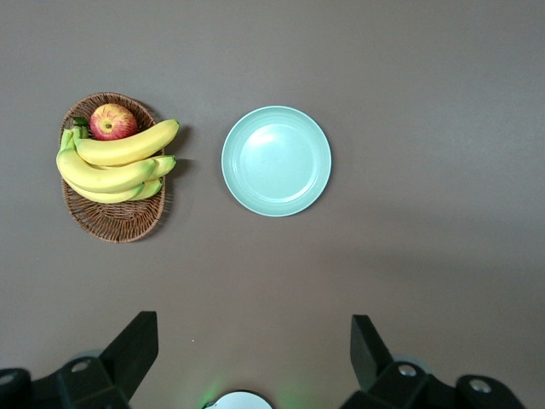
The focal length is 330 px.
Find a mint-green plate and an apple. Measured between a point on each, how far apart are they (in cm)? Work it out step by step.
Mint-green plate: at (277, 152), depth ≈ 61.4 cm
Apple: at (112, 121), depth ≈ 55.9 cm
Gap in the image plane ≈ 28.4 cm
Depth gap = 61.4 - 55.9 = 5.5 cm
Straight-line distance = √(gap in the image plane² + depth gap²) = √(28.4² + 5.5²) = 28.9 cm
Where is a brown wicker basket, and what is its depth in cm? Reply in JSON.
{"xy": [123, 221], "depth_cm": 65.6}
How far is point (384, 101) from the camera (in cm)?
58.7
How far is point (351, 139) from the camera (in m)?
0.602
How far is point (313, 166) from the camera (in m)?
0.610
